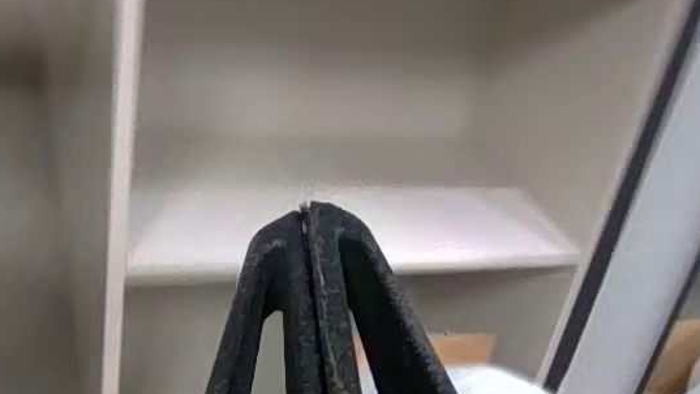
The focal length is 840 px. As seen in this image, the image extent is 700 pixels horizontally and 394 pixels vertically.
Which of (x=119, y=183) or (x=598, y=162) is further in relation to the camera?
(x=598, y=162)

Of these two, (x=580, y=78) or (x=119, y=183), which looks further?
(x=580, y=78)

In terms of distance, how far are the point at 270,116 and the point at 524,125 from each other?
345 millimetres

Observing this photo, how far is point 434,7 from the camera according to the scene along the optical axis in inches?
47.12

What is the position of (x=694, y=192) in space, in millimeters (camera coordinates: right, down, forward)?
(366, -3, 961)

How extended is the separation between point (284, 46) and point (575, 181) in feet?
1.363

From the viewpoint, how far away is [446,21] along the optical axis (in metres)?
1.215

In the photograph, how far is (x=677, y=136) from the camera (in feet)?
3.218

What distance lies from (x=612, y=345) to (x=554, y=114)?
0.297 metres

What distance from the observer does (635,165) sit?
3.340ft

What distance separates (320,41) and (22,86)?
144.0 cm

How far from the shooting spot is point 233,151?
1124 mm

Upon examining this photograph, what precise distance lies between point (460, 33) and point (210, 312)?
1.828 ft

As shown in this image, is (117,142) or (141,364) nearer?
(117,142)

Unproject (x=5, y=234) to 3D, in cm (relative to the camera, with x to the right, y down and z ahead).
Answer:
(-70.9, 7.4, 165.0)

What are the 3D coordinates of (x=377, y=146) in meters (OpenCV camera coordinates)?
(0.034, -0.070, 1.231)

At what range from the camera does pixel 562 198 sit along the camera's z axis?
3.614 feet

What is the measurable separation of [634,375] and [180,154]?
24.50 inches

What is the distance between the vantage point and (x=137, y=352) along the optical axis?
1233 mm

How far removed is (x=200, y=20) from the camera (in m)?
1.094

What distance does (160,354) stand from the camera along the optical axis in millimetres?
1244
